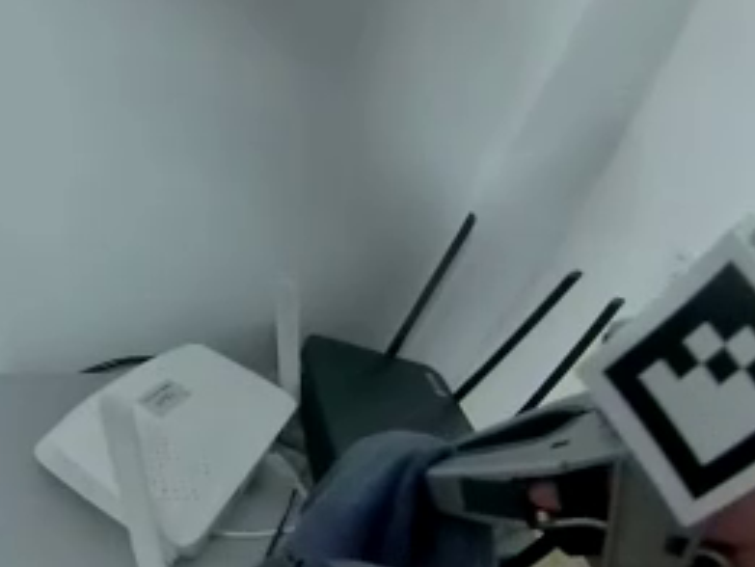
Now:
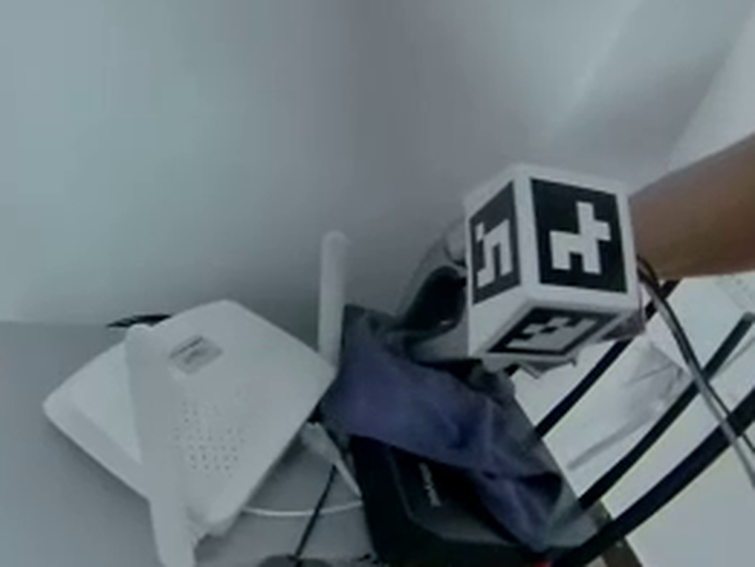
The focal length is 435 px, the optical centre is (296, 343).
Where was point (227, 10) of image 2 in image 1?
[178, 90]
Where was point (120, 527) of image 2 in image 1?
[105, 553]
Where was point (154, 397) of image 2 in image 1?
[127, 436]
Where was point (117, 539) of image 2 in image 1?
[104, 562]
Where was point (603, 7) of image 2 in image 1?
[530, 51]
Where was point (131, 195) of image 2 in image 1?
[102, 256]
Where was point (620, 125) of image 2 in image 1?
[551, 160]
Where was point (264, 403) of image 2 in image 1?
[229, 436]
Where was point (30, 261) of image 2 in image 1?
[14, 317]
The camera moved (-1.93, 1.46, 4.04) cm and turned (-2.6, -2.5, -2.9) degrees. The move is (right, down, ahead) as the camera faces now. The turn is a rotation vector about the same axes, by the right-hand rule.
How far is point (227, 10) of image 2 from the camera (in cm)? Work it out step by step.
Match in image 1: (178, 90)
Lens distortion: too large to triangulate
Depth by eye ≈ 23.9 cm
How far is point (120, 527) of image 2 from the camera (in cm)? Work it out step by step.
Match in image 1: (105, 553)
Lens distortion: too large to triangulate
Depth by eye ≈ 20.9 cm
